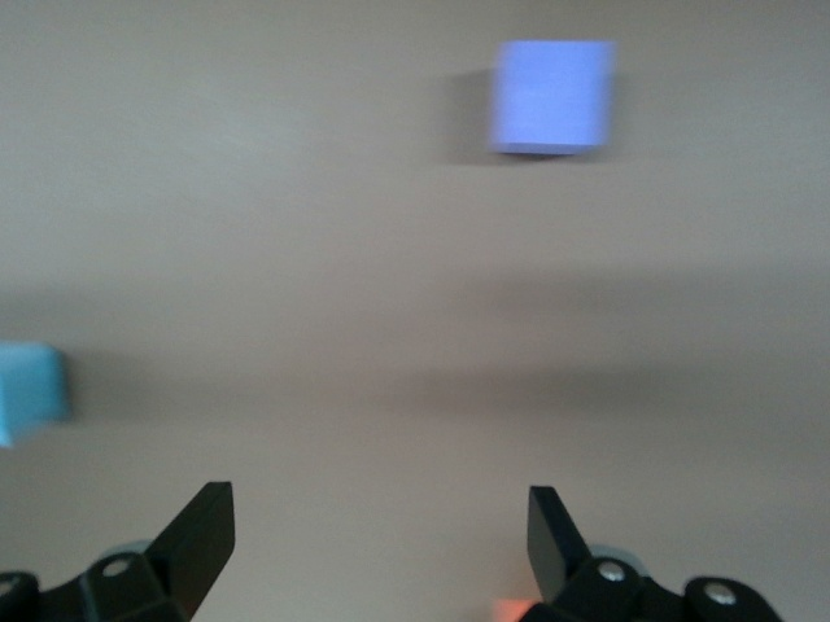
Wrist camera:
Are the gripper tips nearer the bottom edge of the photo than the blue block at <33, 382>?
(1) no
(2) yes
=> (2) yes
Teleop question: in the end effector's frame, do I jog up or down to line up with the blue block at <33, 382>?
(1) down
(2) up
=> (1) down
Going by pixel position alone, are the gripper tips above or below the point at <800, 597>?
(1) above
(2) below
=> (1) above
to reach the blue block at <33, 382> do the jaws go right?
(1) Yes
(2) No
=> (2) No
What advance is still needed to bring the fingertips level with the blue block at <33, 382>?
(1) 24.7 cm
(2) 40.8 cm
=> (1) 24.7 cm
